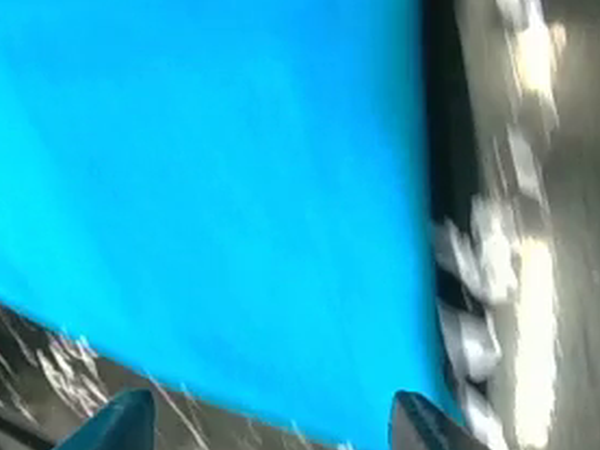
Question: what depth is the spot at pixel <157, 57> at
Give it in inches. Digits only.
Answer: 7.8

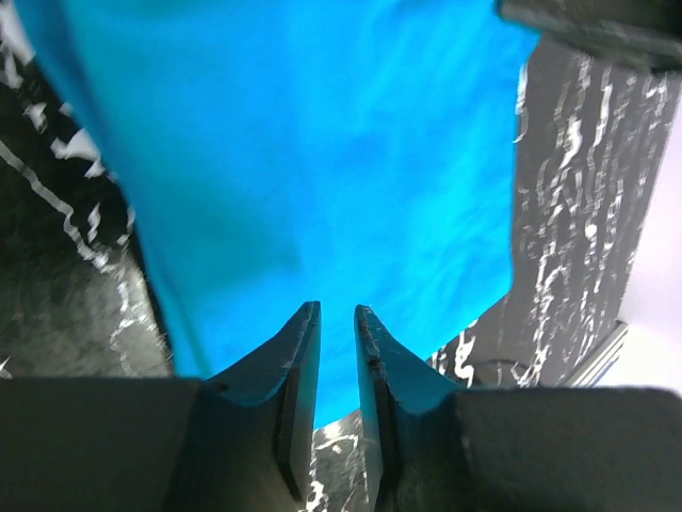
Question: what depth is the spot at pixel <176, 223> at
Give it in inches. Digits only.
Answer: 6.0

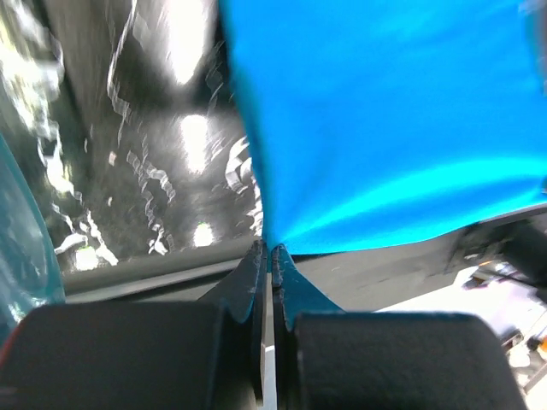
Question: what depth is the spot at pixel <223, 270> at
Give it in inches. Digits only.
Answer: 11.1

